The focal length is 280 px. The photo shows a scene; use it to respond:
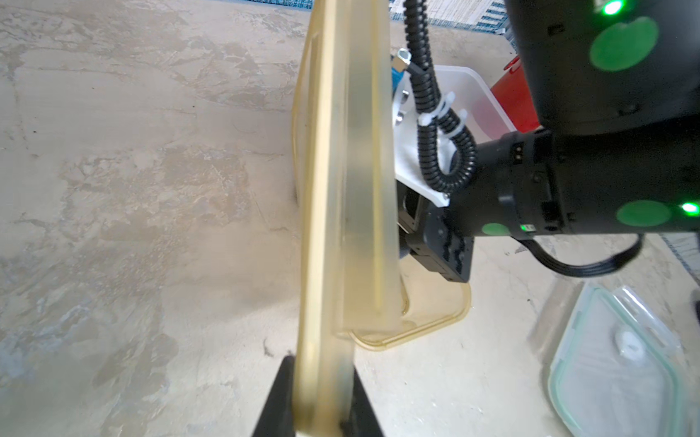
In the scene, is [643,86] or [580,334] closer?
[643,86]

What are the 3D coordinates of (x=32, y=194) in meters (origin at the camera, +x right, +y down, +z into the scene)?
(-0.239, -0.017, 0.181)

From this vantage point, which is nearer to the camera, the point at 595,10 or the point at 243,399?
the point at 595,10

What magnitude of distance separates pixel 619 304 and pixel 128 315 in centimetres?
53.9

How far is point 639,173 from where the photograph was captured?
0.137m

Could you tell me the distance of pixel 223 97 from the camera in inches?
11.24

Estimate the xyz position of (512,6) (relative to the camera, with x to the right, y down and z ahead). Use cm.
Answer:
(6.7, -8.3, 12.2)

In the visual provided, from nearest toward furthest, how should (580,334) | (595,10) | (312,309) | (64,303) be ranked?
(312,309) < (595,10) < (64,303) < (580,334)

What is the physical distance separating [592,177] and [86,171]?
33.5 cm

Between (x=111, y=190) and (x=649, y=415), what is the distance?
0.572 meters

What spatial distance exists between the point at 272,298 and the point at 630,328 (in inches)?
17.39

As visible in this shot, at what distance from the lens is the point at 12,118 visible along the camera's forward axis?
7.60 inches

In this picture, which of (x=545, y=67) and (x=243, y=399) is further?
(x=243, y=399)

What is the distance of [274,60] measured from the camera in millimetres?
339

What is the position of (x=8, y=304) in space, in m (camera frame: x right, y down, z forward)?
(-0.219, 0.052, 0.155)

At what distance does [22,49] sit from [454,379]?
487 millimetres

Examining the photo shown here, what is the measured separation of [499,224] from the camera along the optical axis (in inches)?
7.24

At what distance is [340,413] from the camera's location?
0.073 meters

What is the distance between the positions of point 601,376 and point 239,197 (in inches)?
16.60

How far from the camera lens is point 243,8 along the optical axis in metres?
0.356

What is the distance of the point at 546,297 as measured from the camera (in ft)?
1.186

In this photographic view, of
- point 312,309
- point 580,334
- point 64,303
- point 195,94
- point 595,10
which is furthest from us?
point 580,334

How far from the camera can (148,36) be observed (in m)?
0.277
